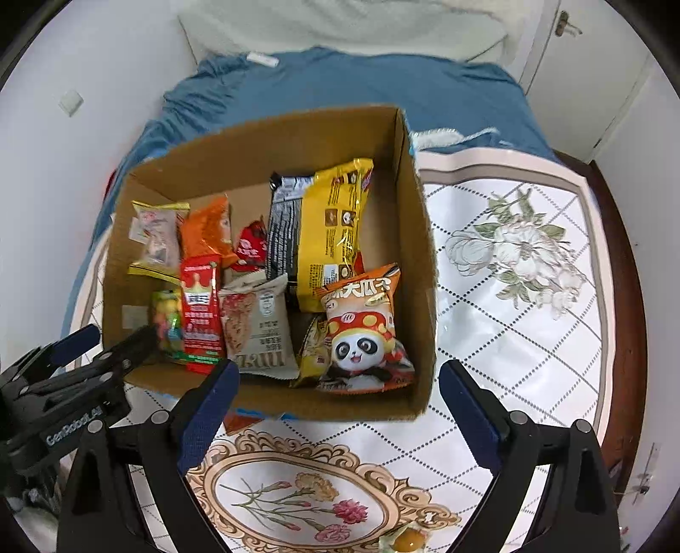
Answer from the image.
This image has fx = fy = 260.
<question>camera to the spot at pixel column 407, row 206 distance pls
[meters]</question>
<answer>Maybe 0.239 m.</answer>
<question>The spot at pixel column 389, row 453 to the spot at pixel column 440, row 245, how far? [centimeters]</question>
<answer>It's about 24.5 cm.</answer>
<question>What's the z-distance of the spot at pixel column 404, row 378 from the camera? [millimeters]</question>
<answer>Roughly 197 mm from the viewpoint.</answer>
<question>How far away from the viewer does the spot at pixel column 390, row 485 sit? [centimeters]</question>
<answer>Maybe 24.0 cm.</answer>
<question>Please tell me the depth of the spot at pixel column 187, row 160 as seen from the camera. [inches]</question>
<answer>Its depth is about 9.7 in.</answer>
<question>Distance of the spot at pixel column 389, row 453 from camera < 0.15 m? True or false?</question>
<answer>false</answer>
